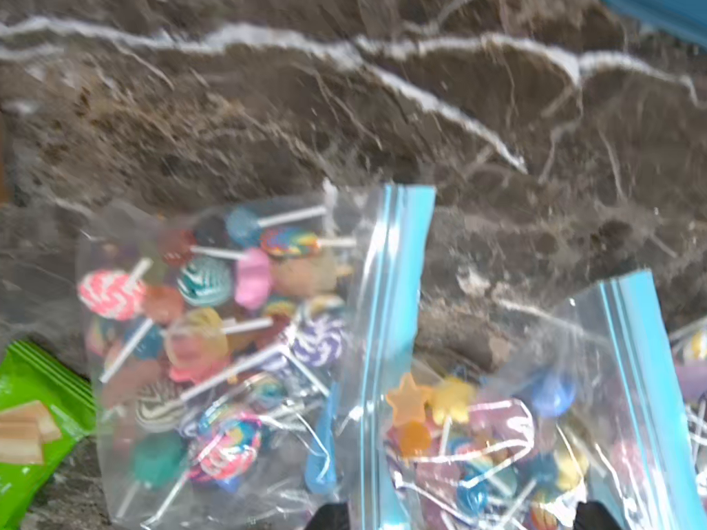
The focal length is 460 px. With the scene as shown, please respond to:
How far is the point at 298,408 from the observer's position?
214 mm

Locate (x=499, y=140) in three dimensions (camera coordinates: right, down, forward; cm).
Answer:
(6.6, -5.3, 20.1)

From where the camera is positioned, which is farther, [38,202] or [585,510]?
[38,202]

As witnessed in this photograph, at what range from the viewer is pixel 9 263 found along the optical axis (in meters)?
0.245

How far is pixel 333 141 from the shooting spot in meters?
0.212

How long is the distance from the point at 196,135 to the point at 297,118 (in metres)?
0.043

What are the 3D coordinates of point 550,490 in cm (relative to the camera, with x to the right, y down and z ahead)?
(9.1, 9.8, 19.9)

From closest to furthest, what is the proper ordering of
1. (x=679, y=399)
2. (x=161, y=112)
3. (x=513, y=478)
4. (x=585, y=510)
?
(x=585, y=510) → (x=679, y=399) → (x=513, y=478) → (x=161, y=112)

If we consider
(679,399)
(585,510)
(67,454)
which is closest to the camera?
(585,510)

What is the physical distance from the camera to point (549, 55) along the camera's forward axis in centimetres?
19.1

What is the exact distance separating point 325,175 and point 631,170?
14.2cm

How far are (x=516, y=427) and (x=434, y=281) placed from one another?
0.240 feet

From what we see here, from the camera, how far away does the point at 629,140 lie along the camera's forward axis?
192mm

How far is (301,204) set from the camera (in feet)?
0.639

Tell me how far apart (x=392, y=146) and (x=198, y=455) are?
5.77 inches

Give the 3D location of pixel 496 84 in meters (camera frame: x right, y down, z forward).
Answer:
(0.064, -0.075, 0.196)

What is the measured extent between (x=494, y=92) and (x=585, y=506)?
0.164 m

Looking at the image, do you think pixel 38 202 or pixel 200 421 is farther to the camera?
pixel 38 202

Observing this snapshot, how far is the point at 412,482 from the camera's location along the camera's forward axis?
0.208m

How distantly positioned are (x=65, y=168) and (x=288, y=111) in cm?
9.7

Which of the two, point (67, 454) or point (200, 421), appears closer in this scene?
point (200, 421)

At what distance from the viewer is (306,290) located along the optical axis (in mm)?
202

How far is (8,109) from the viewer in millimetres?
230
